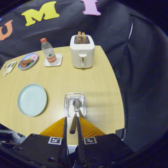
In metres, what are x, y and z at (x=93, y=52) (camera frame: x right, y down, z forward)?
(0.053, -0.181, 0.349)

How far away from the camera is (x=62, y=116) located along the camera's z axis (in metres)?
0.317

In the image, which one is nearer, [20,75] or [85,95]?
[85,95]

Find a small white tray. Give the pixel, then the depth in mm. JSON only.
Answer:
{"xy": [59, 61], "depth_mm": 485}

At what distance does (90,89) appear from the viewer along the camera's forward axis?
39.7cm

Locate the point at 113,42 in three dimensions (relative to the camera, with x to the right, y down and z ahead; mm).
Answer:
(336, -513, 649)

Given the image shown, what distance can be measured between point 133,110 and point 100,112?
1.871 ft

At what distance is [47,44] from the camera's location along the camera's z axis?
0.316 metres

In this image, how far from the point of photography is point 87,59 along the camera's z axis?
38.4 cm

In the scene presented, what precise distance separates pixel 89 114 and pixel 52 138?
0.973 feet

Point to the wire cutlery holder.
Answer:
[70, 109]

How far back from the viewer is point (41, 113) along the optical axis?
310 millimetres

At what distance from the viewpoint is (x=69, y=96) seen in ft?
1.013

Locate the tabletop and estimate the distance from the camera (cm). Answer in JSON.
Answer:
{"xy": [99, 93], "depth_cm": 38.7}

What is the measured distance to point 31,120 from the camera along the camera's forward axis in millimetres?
281

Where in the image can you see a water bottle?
(48, 51)

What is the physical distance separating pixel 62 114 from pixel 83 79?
0.797ft

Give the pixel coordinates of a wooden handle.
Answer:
(73, 124)

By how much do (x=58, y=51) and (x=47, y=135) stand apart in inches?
25.71

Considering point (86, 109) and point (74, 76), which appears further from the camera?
point (74, 76)

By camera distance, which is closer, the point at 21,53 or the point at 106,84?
the point at 106,84

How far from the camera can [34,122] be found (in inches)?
10.91

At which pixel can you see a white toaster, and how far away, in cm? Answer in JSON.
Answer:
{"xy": [82, 51], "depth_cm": 33.0}
